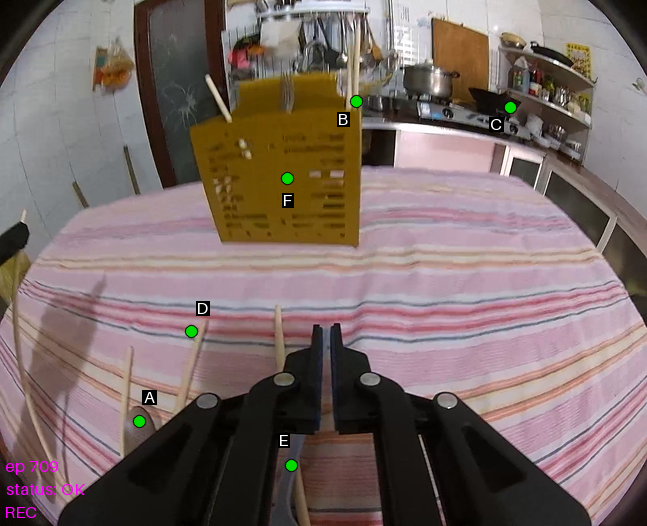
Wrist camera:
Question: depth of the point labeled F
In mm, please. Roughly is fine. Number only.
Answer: 203

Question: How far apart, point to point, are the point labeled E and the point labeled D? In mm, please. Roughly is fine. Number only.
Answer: 122

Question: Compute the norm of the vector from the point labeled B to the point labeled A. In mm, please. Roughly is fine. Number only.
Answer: 320

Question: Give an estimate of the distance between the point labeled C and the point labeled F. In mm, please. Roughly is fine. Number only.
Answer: 1397

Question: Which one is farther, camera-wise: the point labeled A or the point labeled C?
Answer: point labeled C

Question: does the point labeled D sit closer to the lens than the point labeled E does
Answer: no

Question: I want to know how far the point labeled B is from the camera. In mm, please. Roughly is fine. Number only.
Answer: 205

